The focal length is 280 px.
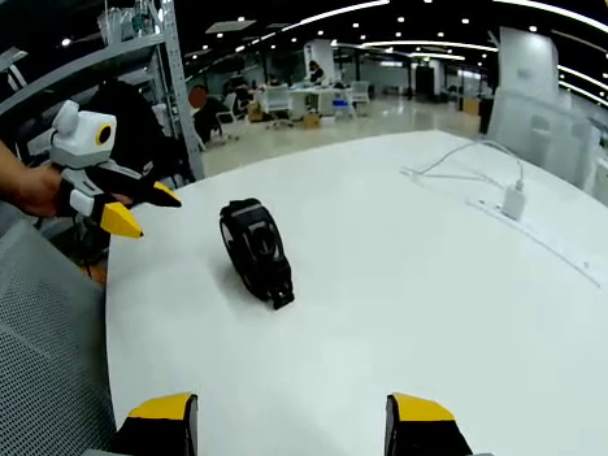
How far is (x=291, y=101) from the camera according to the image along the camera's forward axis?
401.7cm

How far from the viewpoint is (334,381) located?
7.02 inches

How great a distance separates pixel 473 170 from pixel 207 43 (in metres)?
6.028

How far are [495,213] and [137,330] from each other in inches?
19.86

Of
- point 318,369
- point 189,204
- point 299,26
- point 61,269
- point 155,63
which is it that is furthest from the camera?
point 299,26

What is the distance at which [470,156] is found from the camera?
579 millimetres

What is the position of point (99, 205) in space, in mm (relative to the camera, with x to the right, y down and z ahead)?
(-195, -27, 211)

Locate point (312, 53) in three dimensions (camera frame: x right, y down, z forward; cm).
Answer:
(20.8, -358.1, 482.5)

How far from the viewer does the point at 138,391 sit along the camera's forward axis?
0.170 metres

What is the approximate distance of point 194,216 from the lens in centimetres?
46.1

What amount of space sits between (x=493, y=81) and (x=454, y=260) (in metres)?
5.518

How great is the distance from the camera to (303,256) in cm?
30.8

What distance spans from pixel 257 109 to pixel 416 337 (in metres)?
4.913

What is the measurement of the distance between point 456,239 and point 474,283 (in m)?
0.078

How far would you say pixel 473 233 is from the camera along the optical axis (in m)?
0.318

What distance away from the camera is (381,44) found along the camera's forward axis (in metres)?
4.814

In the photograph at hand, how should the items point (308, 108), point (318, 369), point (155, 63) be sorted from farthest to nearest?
point (308, 108)
point (155, 63)
point (318, 369)

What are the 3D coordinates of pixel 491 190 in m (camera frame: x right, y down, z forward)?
(0.348, -0.080, 0.424)

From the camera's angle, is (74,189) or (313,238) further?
(313,238)

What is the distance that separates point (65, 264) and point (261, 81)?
18.897ft

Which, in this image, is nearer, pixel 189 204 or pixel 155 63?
pixel 189 204

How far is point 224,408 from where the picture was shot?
0.531ft

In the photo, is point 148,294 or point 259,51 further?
point 259,51
